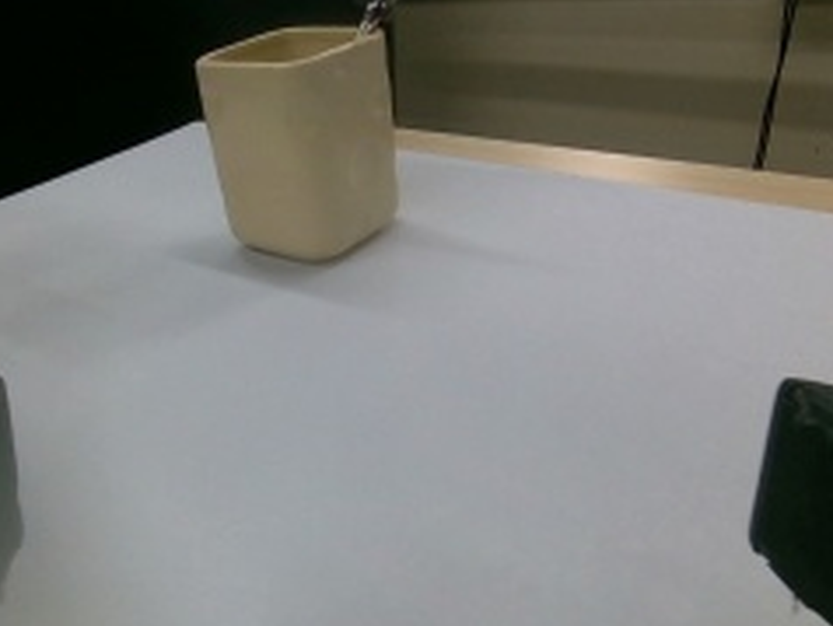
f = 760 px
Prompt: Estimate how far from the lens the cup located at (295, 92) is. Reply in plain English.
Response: The camera is 368 millimetres from the cup located at (295, 92).

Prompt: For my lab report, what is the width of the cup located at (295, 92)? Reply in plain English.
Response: Around 100 millimetres across.

